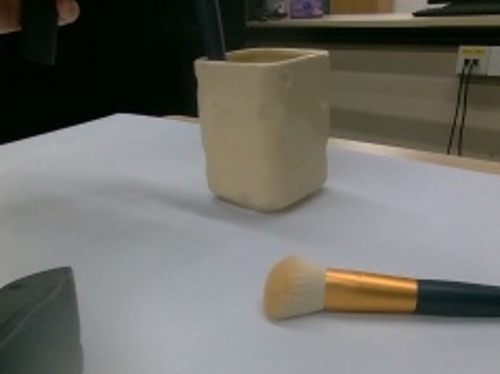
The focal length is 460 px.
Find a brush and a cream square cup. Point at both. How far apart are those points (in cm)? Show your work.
Brush: at (305, 288), depth ≈ 23.1 cm
Cream square cup: at (261, 89), depth ≈ 30.0 cm
Offset across the image ≈ 12.7 cm
Depth offset = 30.0 - 23.1 = 6.9 cm
Straight-line distance = sqrt(offset across the image^2 + depth offset^2) = sqrt(12.7^2 + 6.9^2) = 14.5 cm
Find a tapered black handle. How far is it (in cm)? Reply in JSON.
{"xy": [448, 299], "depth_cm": 22.8}
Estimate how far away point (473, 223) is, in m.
0.320
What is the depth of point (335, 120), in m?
1.632
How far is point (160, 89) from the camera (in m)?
1.338
